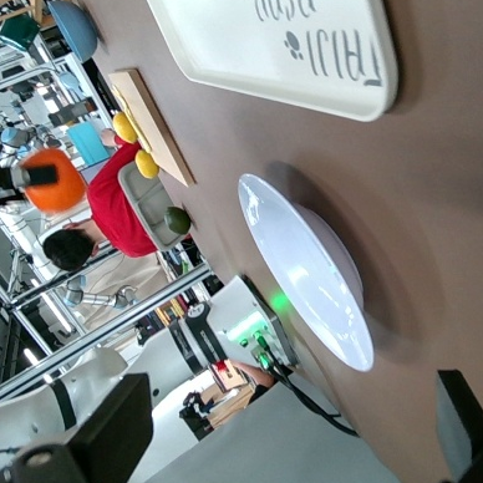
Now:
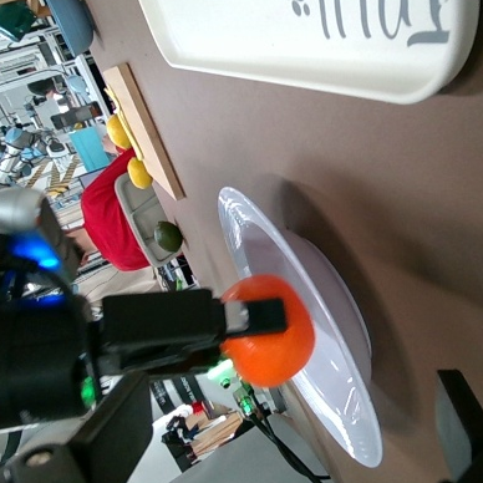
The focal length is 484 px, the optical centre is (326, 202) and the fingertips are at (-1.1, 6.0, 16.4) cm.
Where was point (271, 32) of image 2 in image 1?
[276, 66]
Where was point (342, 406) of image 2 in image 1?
[344, 333]
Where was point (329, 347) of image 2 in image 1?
[331, 290]
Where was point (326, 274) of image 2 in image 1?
[327, 233]
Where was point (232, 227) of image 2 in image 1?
[251, 204]
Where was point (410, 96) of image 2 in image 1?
[367, 117]
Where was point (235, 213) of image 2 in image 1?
[254, 193]
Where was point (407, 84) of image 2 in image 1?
[365, 108]
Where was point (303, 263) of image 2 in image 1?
[309, 225]
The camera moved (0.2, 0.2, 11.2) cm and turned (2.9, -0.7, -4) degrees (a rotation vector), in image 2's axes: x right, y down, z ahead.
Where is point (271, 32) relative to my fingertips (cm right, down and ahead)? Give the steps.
Match in image 1: (276, 66)
Lens distortion: small
Corrected for the turn = (276, 66) rotated by (-2.9, 0.7, 4) degrees = (291, 89)
Parallax in y = 89 − 32 = 57 px
Pixels from centre = 89 − 202 = -113 px
Depth = (focal length × move down − pixels from centre × move ahead) / parallax = (484 × 0.2 − (-113) × 11.2) / 57 = (96.8 − (-1265.6)) / 57 = 1362.4 / 57 = 23.9 cm
Right of the camera = (x − centre x) × depth / focal length = (271 − 326) × 23.9 / 484 = -2.7 cm
Down from the camera = (y − centre y) × depth / focal length = (32 − 202) × 23.9 / 484 = -8.4 cm
Offset = (right, down, depth) − fingertips = (-2.7, -8.4, 23.9) − (-1.1, 6.0, 16.4) = (-1.6, -14.4, 7.5) cm
If I closed now, would that point be between the fingertips? no
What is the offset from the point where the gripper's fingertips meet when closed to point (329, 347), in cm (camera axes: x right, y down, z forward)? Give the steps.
Match in image 1: (331, 290)
Lens distortion: small
Corrected for the turn = (331, 290) rotated by (-2.9, 0.7, 4) degrees = (330, 316)
Parallax in y = 316 − 347 = -31 px
Pixels from centre = 316 − 202 = 114 px
Depth = (focal length × move down − pixels from centre × move ahead) / parallax = (484 × 0.2 − 114 × 11.2) / (-31) = (96.8 − 1276.8) / (-31) = -1180 / (-31) = 38.1 cm
Right of the camera = (x − centre x) × depth / focal length = (329 − 326) × 38.1 / 484 = 0.2 cm
Down from the camera = (y − centre y) × depth / focal length = (347 − 202) × 38.1 / 484 = 11.4 cm
Offset = (right, down, depth) − fingertips = (0.2, 11.4, 38.1) − (-1.1, 6.0, 16.4) = (1.3, 5.4, 21.7) cm
If I closed now, would that point be between the fingertips? no
